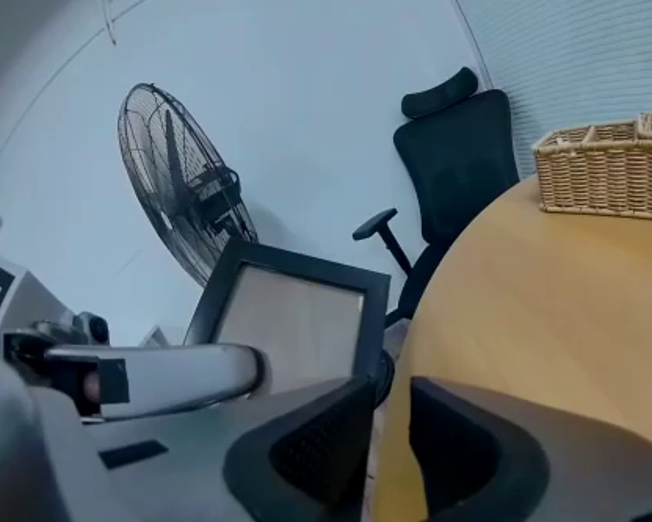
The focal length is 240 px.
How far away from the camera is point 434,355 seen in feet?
0.569

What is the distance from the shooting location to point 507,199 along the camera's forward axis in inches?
11.84

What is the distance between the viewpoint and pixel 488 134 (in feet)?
2.183

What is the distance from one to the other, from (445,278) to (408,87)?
1.048m

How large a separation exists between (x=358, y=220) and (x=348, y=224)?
48mm

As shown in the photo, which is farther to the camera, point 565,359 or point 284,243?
point 284,243

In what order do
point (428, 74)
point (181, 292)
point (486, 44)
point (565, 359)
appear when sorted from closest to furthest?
point (565, 359)
point (486, 44)
point (428, 74)
point (181, 292)

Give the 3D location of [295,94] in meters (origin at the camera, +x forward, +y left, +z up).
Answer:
(0.883, 0.160, 0.677)

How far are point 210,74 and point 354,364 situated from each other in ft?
3.913

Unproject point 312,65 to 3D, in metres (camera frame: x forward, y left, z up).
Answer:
(0.839, 0.103, 0.807)

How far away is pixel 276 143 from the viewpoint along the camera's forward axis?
3.114ft

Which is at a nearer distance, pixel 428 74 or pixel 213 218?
pixel 213 218

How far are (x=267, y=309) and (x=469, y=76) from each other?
3.538 ft

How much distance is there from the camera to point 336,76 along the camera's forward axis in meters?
0.858

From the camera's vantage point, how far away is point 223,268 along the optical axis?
0.147 metres

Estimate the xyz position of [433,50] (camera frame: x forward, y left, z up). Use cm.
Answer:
(77.8, -41.9, 96.9)

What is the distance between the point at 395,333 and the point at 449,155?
0.926m

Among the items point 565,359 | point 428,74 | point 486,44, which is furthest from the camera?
point 428,74

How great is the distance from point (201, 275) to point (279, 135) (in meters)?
0.627

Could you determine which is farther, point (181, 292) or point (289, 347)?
point (181, 292)

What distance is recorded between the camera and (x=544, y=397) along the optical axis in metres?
0.091

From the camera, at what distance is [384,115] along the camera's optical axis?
3.015 feet

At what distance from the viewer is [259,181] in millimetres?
998
